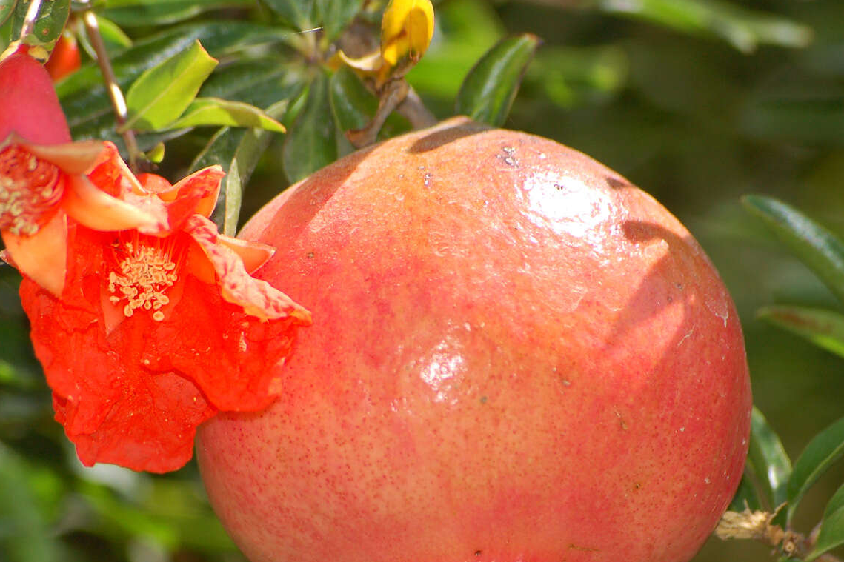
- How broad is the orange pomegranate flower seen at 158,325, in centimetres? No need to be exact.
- Somewhere near 4 cm.
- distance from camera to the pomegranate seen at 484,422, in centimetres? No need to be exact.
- Close to 20 cm.
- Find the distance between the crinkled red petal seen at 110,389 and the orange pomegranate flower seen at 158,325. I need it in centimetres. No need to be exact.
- 1 cm
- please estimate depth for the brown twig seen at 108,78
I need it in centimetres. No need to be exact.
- It's 23 cm away.
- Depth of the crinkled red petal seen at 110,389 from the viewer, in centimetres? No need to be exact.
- That's 22 cm.
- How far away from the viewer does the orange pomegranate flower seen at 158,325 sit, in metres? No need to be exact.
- About 0.22 m.
